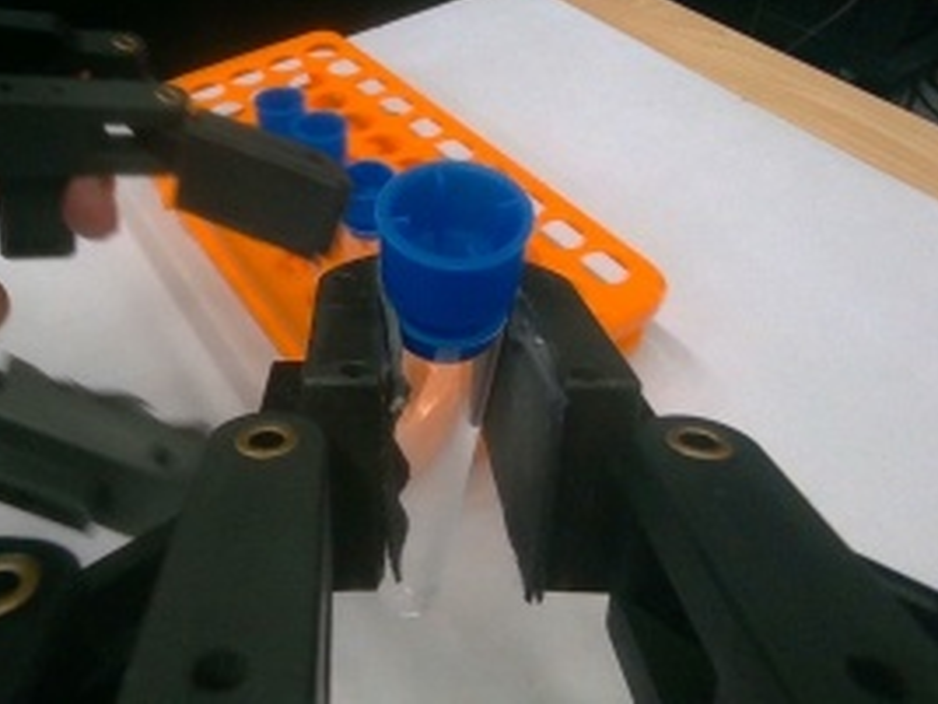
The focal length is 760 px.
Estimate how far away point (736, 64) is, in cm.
49.9
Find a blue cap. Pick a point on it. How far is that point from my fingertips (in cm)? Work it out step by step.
Where the fingertips would meet: pixel (423, 327), depth: about 11.2 cm
Blue cap: pixel (453, 211), depth: about 7.2 cm
Forward = object depth - fingertip depth = 7.2 - 11.2 = -4.0 cm
Right of the fingertips: about 0.0 cm
Down from the fingertips: about -1.3 cm
Straight-line distance = sqrt(forward^2 + right^2 + down^2) = sqrt((-4.0)^2 + 0.0^2 + (-1.3)^2) = 4.2 cm
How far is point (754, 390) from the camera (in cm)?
29.6
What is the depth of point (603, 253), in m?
0.285
